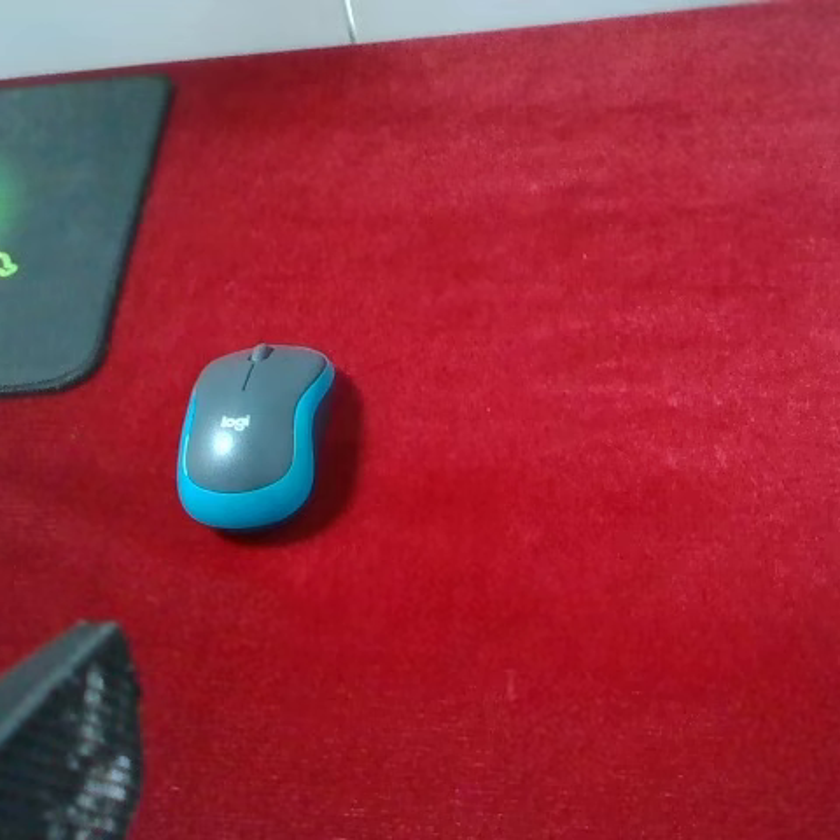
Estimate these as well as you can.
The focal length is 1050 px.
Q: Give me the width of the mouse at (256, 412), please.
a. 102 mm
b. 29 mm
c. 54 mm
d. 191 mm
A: c. 54 mm
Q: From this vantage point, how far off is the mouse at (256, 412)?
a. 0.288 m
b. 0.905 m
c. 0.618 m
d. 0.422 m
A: d. 0.422 m
